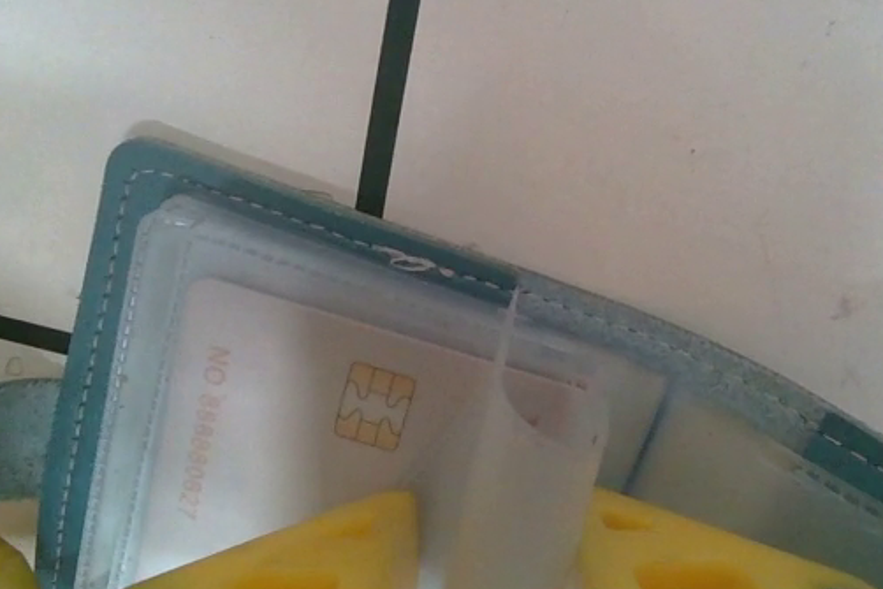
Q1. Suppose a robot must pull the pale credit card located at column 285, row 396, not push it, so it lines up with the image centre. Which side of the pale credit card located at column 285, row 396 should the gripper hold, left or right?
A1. Right

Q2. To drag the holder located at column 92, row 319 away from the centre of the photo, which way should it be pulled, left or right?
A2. Left

